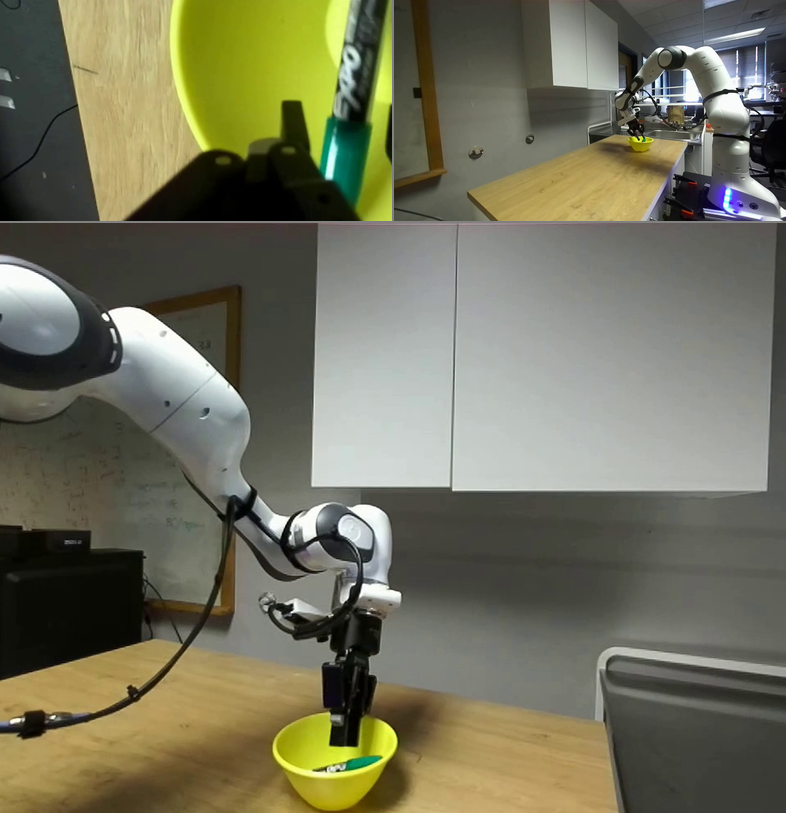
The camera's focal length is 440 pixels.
- the spot at column 196, row 121 distance to camera: 20.7 centimetres
- depth at the marker near column 364, row 34: 17.8 centimetres
- the yellow bowl near column 236, row 46 observed depth: 21.0 centimetres
- more distant of the spot at column 104, row 177 / the spot at column 85, row 44: the spot at column 104, row 177
- est. distance the spot at column 104, row 177 to the marker near column 364, row 34: 29.8 centimetres
- the spot at column 1, row 42 distance from lens: 222.9 centimetres
- the spot at column 229, row 43 range from camera: 20.7 centimetres
